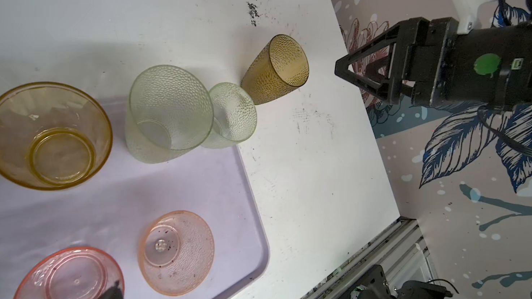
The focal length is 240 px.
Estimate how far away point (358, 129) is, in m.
0.58
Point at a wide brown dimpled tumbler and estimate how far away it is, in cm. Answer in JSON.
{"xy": [263, 77], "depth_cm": 35.5}
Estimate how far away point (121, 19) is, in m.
0.34
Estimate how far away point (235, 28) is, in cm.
44.1
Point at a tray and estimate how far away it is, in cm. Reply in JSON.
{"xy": [22, 223], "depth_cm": 24.2}
